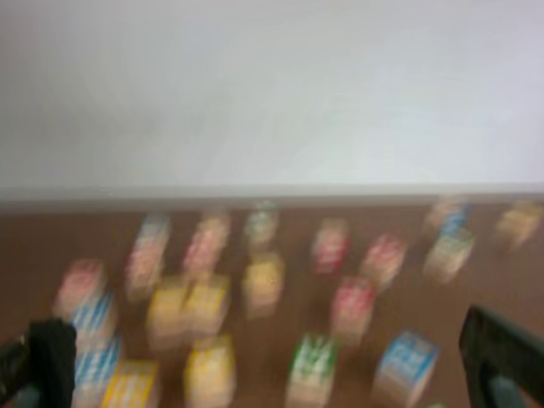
I'd like the distance from the camera to the point at <424, 228>.
Answer: 0.543 m
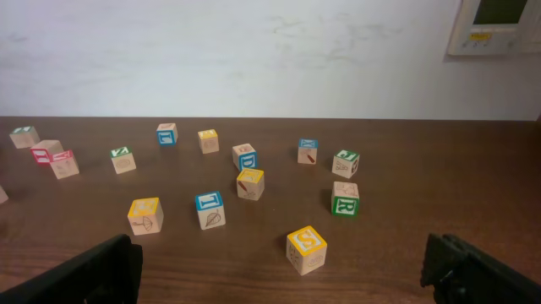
I'd like the distance from the camera to the point at <462, 131>.
Answer: 0.558 m
